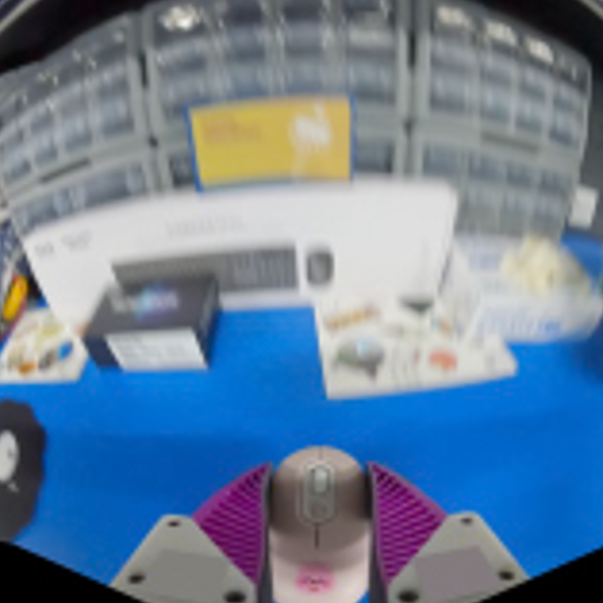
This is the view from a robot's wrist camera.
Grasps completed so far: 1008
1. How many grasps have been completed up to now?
So far, 1008 grasps have been completed.
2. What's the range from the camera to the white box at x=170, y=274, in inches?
14.6 inches
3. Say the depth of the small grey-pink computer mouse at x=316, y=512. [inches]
4.5 inches
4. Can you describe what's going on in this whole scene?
A gripper with purple ridged fingers is at a small rounded computer mouse over a bright blue surface. Several packages, including a long white keyboard box and a small dark box, are arranged further back. Behind them stands a wall of clear-fronted storage drawers, with a yellow box or card in front of it.
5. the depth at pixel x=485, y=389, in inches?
11.5 inches
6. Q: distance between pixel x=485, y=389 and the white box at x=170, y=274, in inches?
14.3 inches
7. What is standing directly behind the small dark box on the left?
A long white box with a picture of a keyboard and mouse on it is behind the dark box.
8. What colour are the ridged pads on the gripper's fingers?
Purple or magenta
